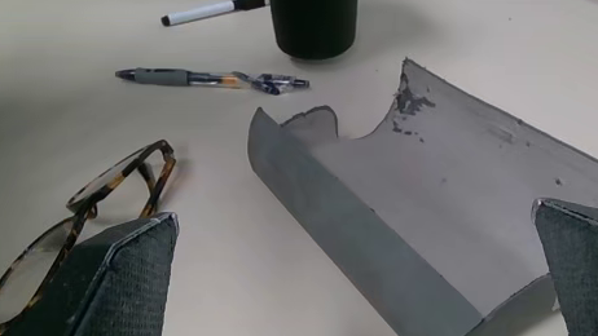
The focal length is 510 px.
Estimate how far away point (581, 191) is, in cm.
21.1
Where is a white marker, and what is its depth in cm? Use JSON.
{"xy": [253, 3], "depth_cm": 48.1}
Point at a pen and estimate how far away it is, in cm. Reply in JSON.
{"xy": [267, 82], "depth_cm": 34.9}
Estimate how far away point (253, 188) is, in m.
0.26
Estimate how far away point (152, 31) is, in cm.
43.8
